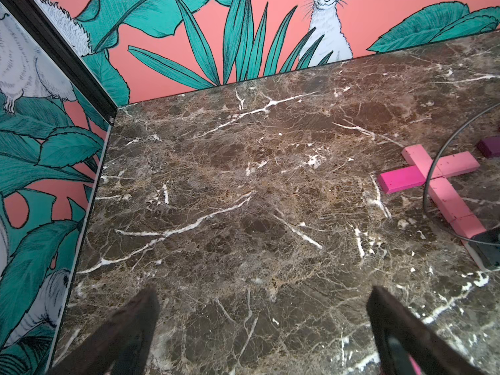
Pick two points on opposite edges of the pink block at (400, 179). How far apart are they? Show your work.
Physical size ≈ 6.6 cm
Endpoints: (380, 184), (422, 174)
Size in pixels = √((422 - 380)² + (184 - 174)²) = 43 px
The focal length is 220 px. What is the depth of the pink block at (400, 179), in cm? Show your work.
Depth = focal length · physical size / size in pixels = 220 · 6.6 / 43 = 33.8 cm
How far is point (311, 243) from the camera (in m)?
0.322
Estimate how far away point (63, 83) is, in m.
0.442
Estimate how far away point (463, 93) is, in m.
0.443
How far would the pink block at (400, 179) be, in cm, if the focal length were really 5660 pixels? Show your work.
Depth = focal length · physical size / size in pixels = 5660 · 6.6 / 43 = 868.7 cm
